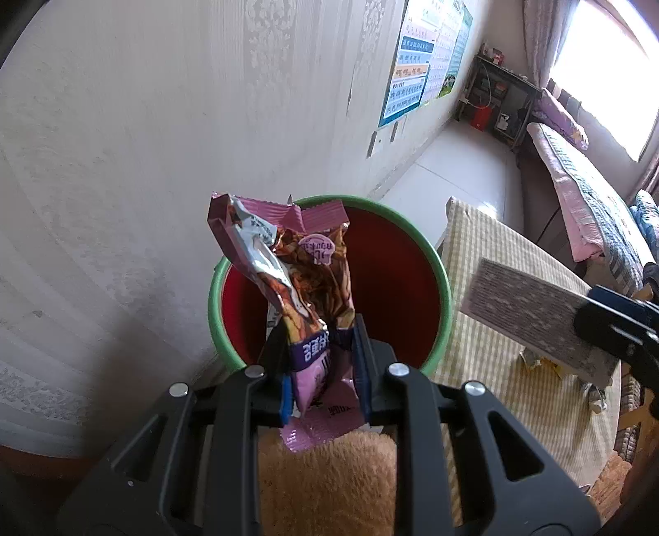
Is distance camera to pixel (216, 333) smaller than 0.08 meters? -> Nope
How much distance separates the camera from pixel (445, 311)? -> 0.227 meters
Looking at this photo, what's the depth of pixel (182, 73)? -> 0.161 meters
From where this photo was taken, how far away is pixel (308, 43)? -> 0.254 meters
Please give distance of pixel (216, 333) from pixel (308, 43). -> 0.370 meters
Less than 0.2 meters between the lens and pixel (259, 213)? -> Yep
In terms of depth, which comes first from the camera: pixel (253, 231) or pixel (450, 191)? -> Pixel (253, 231)
